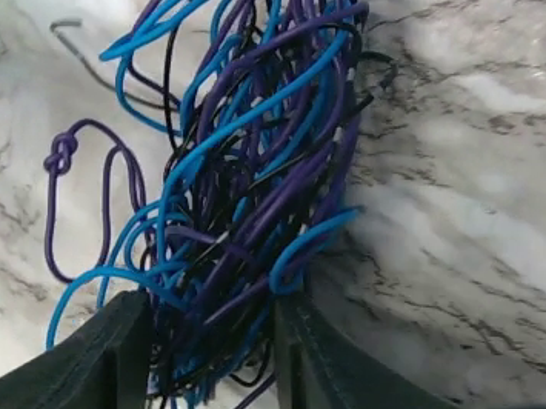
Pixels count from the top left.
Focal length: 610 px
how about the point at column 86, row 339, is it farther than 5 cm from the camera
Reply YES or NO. YES.
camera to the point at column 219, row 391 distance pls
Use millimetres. 179 mm.
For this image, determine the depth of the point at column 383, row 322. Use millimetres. It's 148 mm away.
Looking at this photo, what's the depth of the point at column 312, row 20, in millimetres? I'd estimate 125 mm.
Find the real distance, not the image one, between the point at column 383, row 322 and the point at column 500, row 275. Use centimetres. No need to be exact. The distance is about 3 cm.
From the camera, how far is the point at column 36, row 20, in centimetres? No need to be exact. The depth is 21 cm.
